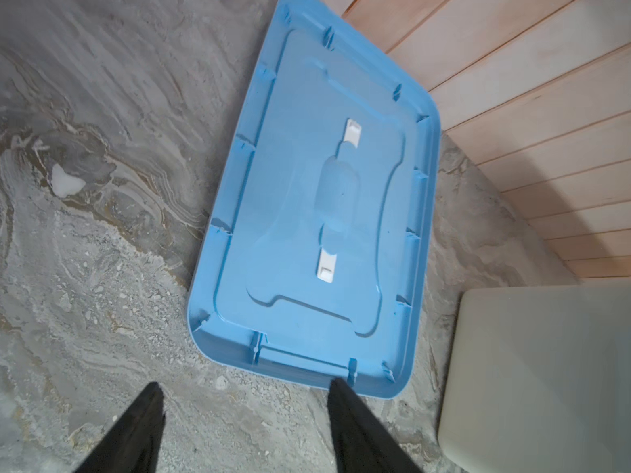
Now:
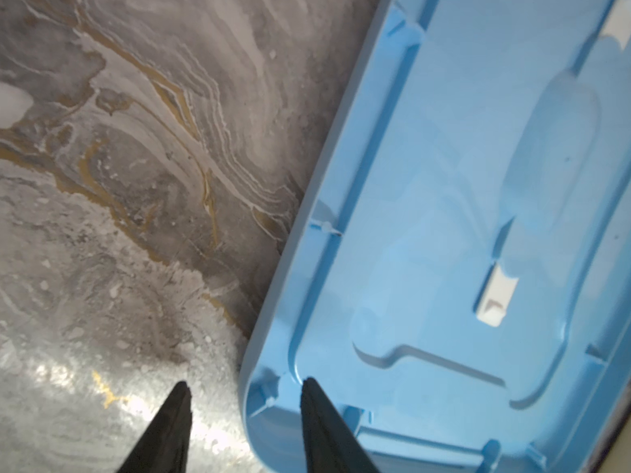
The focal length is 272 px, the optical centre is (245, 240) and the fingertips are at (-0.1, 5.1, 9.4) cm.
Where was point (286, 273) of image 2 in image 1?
[204, 251]
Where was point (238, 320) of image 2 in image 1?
[183, 282]
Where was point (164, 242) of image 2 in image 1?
[143, 242]
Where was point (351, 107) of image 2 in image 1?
[225, 177]
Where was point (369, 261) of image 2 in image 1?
[249, 247]
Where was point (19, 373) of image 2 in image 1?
[69, 311]
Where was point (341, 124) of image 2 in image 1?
[222, 184]
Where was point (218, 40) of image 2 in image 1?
[164, 155]
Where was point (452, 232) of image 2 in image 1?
[292, 231]
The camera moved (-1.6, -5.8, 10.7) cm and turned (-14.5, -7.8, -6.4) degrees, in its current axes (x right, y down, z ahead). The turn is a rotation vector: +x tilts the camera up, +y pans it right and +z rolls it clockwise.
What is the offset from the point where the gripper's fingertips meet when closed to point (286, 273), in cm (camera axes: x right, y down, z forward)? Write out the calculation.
Same point in image 1: (204, 251)
Lens distortion: small
With the camera's turn undone = (204, 251) rotated by (14.5, 7.8, 6.4) degrees = (244, 179)
Parallax in y = 179 - 273 = -94 px
Pixels from centre = 179 - 240 = -61 px
Depth = (focal length × move down - pixels from centre × move ahead) / parallax = (272 × (-5.8) - (-61) × 10.7) / (-94) = (-1577.6 - (-652.7)) / (-94) = -924.9 / (-94) = 9.8 cm
Right of the camera = (x - centre x) × depth / focal length = (286 - 245) × 9.8 / 272 = 1.5 cm
Down from the camera = (y - centre y) × depth / focal length = (273 - 240) × 9.8 / 272 = 1.2 cm
From the fingertips = (right, down, depth) - fingertips = (1.5, 1.2, 9.8) - (-0.1, 5.1, 9.4) = (1.6, -3.9, 0.4) cm
Between the fingers? no
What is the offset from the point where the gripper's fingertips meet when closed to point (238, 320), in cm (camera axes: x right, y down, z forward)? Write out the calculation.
Same point in image 1: (183, 282)
Lens distortion: small
With the camera's turn undone = (183, 282) rotated by (14.5, 7.8, 6.4) degrees = (221, 208)
Parallax in y = 208 - 320 = -112 px
Pixels from centre = 208 - 240 = -32 px
Depth = (focal length × move down - pixels from centre × move ahead) / parallax = (272 × (-5.8) - (-32) × 10.7) / (-112) = (-1577.6 - (-342.4)) / (-112) = -1235.2 / (-112) = 11.0 cm
Right of the camera ≈ -0.3 cm
Down from the camera ≈ 3.1 cm
From the fingertips = (right, down, depth) - fingertips = (-0.3, 3.1, 11.0) - (-0.1, 5.1, 9.4) = (-0.2, -2.0, 1.6) cm
Between the fingers? no
